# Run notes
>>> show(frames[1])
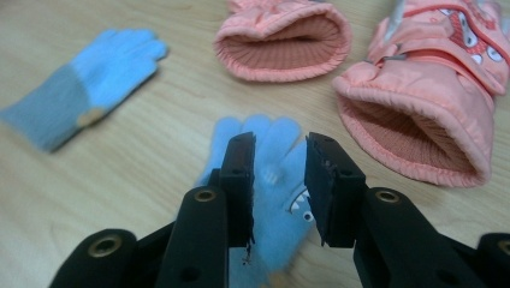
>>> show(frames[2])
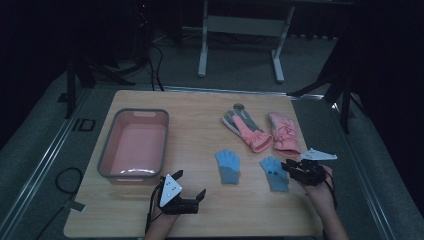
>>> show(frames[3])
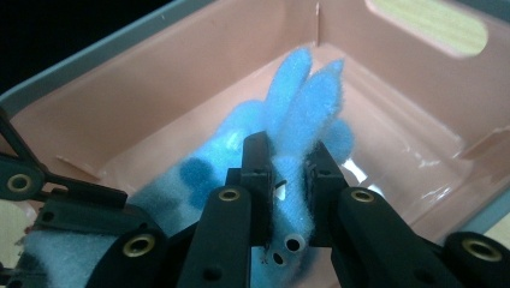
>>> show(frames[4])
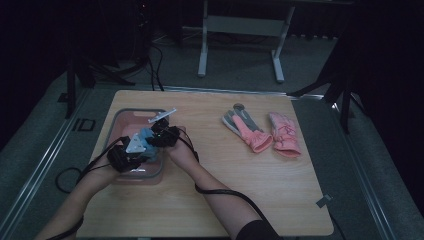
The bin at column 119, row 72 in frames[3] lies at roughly 17.7cm from the camera.
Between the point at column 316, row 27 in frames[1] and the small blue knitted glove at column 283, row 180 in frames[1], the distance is 11.0cm.
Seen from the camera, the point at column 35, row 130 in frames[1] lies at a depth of 17.7cm.
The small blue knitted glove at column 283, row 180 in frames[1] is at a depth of 16.4cm.
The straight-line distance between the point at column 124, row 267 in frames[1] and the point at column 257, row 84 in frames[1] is 17.8cm.
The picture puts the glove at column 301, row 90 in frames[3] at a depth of 8.1cm.
